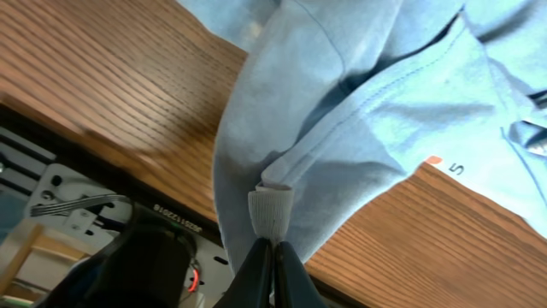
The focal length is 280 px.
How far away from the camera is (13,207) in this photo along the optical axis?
0.734 ft

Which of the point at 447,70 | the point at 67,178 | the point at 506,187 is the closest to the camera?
the point at 447,70

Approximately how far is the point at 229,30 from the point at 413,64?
0.381 ft

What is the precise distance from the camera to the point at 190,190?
0.24m

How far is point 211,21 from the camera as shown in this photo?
0.566ft

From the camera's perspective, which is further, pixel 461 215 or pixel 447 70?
pixel 461 215

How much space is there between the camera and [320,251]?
11.63 inches

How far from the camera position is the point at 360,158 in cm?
19.1

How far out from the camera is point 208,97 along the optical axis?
7.92 inches

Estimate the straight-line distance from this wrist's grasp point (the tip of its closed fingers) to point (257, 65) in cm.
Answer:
9.7

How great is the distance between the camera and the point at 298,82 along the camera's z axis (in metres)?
0.15

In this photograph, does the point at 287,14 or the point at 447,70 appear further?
the point at 447,70

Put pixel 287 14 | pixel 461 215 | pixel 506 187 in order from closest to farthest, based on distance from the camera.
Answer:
pixel 287 14 → pixel 506 187 → pixel 461 215

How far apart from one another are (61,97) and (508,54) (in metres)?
0.30

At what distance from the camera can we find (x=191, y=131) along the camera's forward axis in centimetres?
21.5

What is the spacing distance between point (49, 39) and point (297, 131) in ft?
0.56

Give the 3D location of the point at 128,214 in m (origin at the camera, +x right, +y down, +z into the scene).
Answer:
(-0.116, 0.047, 0.220)

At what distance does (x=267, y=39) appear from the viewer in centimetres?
14.7

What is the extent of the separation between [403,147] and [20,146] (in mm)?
270

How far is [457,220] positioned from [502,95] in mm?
147

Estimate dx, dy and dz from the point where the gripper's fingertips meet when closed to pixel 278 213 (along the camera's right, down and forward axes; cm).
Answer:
(0.2, -1.4, 0.0)

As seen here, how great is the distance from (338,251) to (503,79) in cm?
20.9

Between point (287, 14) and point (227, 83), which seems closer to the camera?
point (287, 14)

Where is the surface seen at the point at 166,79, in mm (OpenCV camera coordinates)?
(-76, -53, 193)

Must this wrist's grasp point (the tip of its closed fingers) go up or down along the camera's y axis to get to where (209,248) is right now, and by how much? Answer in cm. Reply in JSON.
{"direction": "down", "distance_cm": 4.9}

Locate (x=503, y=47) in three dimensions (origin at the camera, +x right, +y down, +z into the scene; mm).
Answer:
(141, -66, 169)

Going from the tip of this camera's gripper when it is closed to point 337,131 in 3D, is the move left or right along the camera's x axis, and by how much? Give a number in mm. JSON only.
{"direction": "right", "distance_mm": 41}
